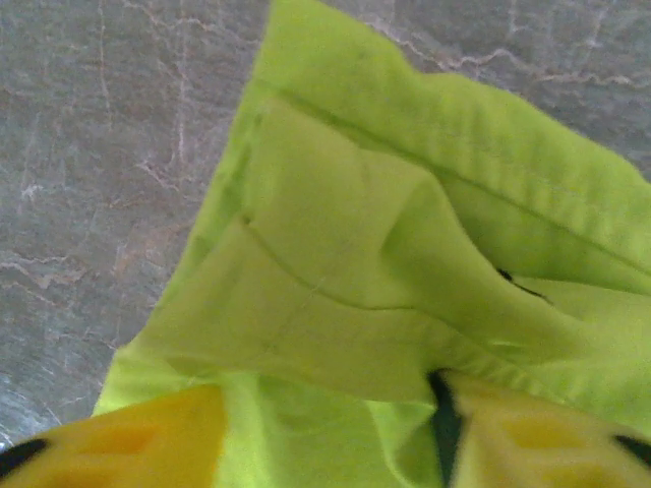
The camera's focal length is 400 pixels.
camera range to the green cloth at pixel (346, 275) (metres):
0.08
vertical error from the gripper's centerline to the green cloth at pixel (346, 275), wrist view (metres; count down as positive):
-0.03
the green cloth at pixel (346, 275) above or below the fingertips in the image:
above
